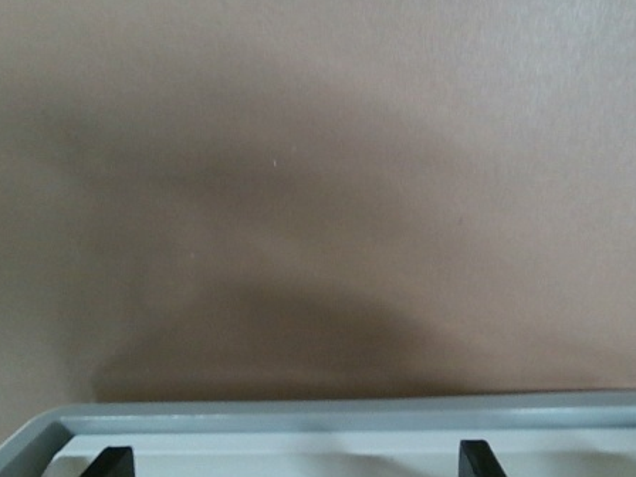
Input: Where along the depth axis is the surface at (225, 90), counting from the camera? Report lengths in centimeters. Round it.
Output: 19
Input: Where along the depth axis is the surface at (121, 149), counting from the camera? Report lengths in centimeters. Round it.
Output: 21
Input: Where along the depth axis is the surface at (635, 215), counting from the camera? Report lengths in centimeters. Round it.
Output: 18
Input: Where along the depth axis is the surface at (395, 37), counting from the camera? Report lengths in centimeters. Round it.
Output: 18
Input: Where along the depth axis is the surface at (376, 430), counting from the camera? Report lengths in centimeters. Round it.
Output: 20
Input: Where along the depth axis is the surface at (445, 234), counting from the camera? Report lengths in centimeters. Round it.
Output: 19
